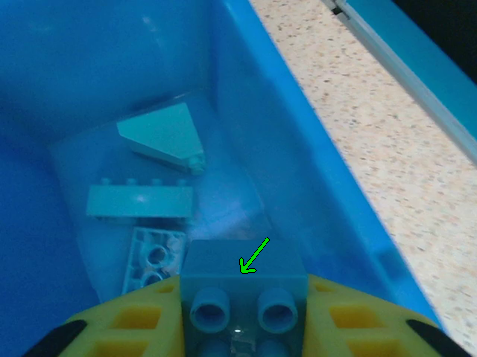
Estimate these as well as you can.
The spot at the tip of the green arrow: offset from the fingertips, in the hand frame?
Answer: left: 0.1 cm, then up: 2.0 cm, then back: 1.3 cm
